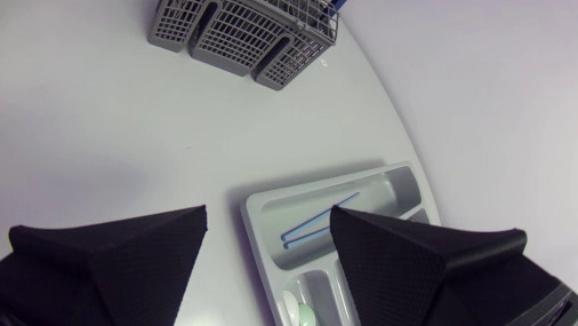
What's the camera depth reading for point (290,136)? Tell me briefly. 14.4 inches or so.
does the desk at pixel (88,134) sit closer to the lens than point (482,247) does
Yes or no? no
Camera-to-drawer organizer at pixel (402,185) range? Tell me briefly. 18.4 inches.
Range to point (150,153)? Tell me briefly. The depth is 9.0 inches.
Distance from the desk at pixel (88,134) to point (123,224)? Tell me briefly. About 7.7 inches, straight-line.
Hey, which is nearer the camera, point (456,143) or point (347,17)? Tell me briefly. point (456,143)
As seen in the photo, which lies farther from the camera: point (123,224) or point (419,12)? Tell me briefly. The farther one is point (419,12).
